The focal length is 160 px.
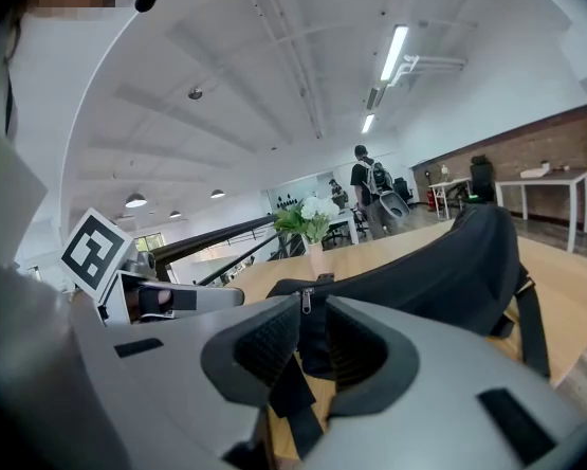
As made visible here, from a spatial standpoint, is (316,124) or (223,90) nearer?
(223,90)

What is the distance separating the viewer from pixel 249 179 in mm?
5906

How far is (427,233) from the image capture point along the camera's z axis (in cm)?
57.2

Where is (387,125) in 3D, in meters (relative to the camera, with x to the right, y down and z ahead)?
(3.119, -3.659, 4.078)

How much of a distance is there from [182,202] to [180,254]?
6.812 m

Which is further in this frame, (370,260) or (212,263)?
(212,263)

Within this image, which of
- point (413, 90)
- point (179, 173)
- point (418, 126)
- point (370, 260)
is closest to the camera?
point (370, 260)

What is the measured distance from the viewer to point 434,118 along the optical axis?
221.7cm

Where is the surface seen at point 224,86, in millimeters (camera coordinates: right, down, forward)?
(-1384, -2746, 2186)

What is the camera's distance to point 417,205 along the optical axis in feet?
14.273

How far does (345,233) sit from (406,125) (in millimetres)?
3783

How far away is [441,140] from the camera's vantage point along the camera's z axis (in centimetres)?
231.4

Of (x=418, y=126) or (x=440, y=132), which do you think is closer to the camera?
(x=440, y=132)

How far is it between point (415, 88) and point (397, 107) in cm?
93.2

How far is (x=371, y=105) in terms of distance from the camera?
2.504 meters

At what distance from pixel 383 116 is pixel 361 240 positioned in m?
3.898

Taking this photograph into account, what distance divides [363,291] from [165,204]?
8.023 meters

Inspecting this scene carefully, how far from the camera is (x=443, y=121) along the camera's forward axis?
1.992 meters

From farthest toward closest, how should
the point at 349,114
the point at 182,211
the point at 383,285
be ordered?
the point at 182,211
the point at 349,114
the point at 383,285

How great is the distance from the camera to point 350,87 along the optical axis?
258.7cm

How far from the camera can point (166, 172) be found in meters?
4.458

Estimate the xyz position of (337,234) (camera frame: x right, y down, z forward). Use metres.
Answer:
(1.088, -0.004, 3.818)

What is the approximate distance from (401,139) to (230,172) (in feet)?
21.133
